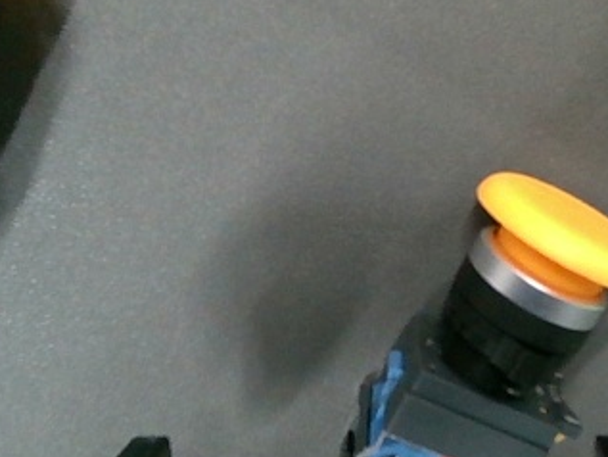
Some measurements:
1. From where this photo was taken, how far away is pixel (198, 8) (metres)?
I'd say 0.153 metres.
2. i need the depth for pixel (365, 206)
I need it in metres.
Estimated at 0.162 metres.
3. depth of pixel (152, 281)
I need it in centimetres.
Close to 17.0 centimetres.
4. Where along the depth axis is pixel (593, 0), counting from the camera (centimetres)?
14.6 centimetres, roughly.
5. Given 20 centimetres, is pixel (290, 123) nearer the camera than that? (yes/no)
Yes
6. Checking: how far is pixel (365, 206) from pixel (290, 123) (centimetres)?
About 2.4 centimetres apart.
